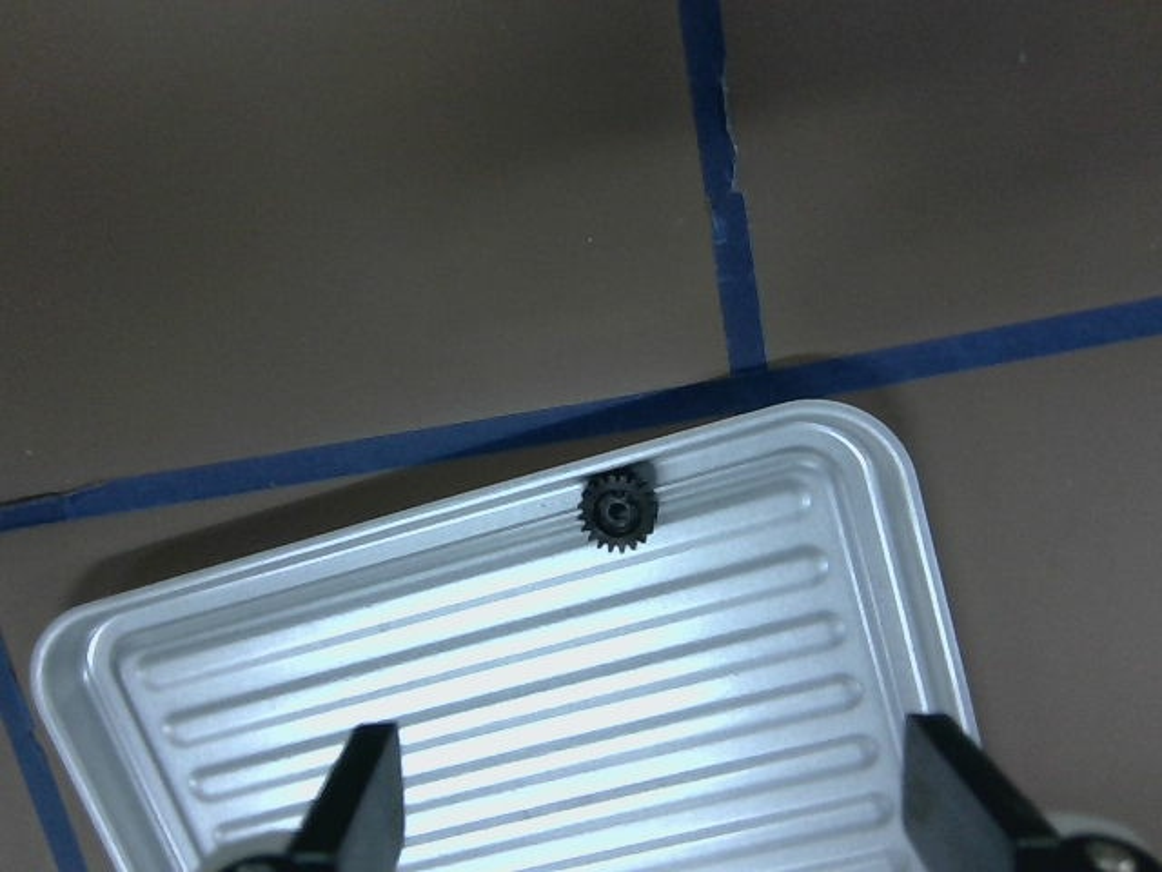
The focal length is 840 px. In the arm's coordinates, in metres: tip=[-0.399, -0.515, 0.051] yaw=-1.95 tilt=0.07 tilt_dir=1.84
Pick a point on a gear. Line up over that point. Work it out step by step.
Gear: pixel (620, 504)
Spot straight below the gripper: (644, 614)
Gap right in the picture ≈ -0.006 m
Gap up in the picture ≈ 0.031 m
Picture right, in the arm's axes = (cos(yaw), sin(yaw)) = (cos(-1.95), sin(-1.95)) = (-0.370, -0.929)
Picture up, in the arm's axes = (-sin(yaw), cos(yaw)) = (0.929, -0.370)
Move = gap right × picture right + gap up × picture up = -0.006 × (-0.370, -0.929) + 0.031 × (0.929, -0.370) = (0.031, -0.006) m
New position = tip + move = (-0.399, -0.515) + (0.031, -0.006) = (-0.368, -0.521) m
Length of the move = √(0.031² + (-0.006)²) = 0.032 m
Lined up before the move (within 0.02 m)? 0.032 ≥ 0.02, so no
